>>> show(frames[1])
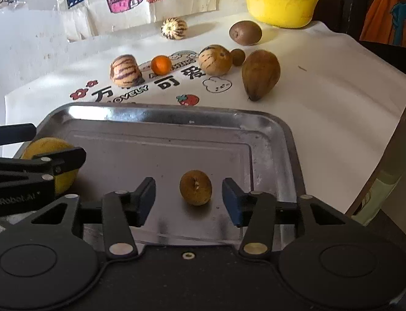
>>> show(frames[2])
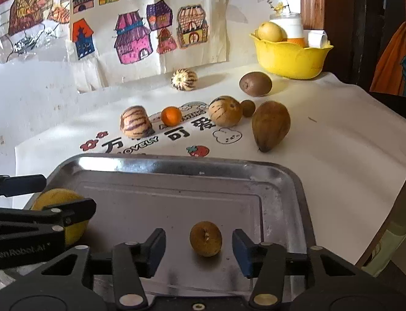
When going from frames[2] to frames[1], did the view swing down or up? down
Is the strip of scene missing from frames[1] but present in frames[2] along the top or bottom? top
